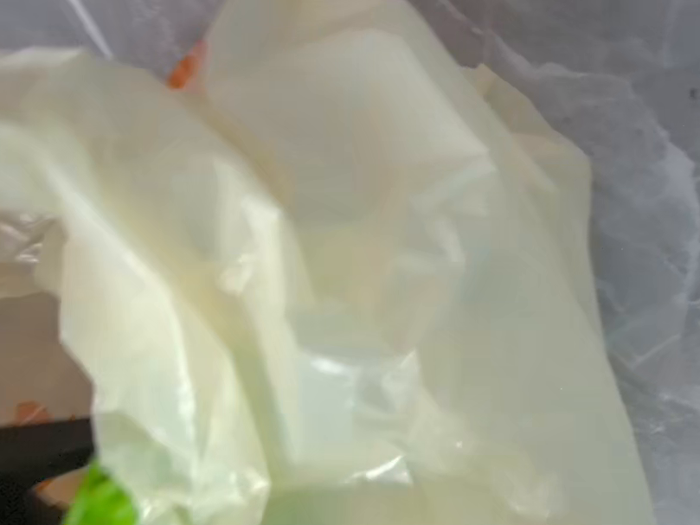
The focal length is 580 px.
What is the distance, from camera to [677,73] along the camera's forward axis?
0.190 m

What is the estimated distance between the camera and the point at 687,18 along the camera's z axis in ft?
0.623

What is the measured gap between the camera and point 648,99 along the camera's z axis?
194 mm

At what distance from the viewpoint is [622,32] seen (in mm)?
202

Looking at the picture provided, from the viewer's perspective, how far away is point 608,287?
0.195 meters

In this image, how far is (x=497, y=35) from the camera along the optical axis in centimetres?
23.0

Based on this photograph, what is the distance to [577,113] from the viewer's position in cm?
20.8

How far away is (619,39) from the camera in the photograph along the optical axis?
0.665 ft
